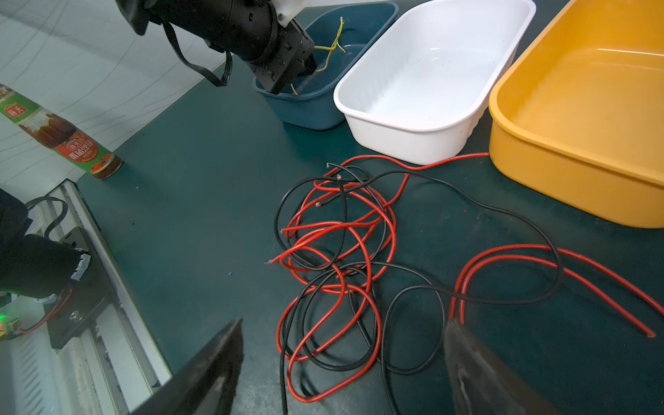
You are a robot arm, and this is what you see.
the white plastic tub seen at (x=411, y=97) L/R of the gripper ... Right.
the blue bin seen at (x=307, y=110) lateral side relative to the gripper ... Left.
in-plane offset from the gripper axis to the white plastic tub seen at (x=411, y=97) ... Right by 10.2 cm and up by 6.0 cm.
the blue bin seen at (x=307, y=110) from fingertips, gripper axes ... Left by 4.4 cm, up by 4.7 cm and forward by 27.2 cm.
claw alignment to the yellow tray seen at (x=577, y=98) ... Right by 25.9 cm and up by 6.6 cm.
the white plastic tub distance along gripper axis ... 29.9 cm.
